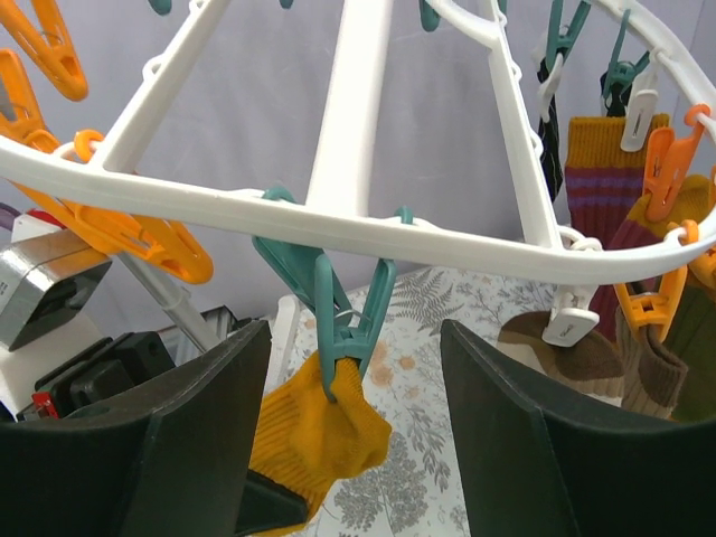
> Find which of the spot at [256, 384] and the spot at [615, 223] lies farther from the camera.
The spot at [615, 223].
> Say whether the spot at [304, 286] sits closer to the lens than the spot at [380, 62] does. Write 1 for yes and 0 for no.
1
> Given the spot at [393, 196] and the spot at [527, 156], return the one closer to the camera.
The spot at [527, 156].
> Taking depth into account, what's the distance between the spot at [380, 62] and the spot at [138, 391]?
About 6.2 in.
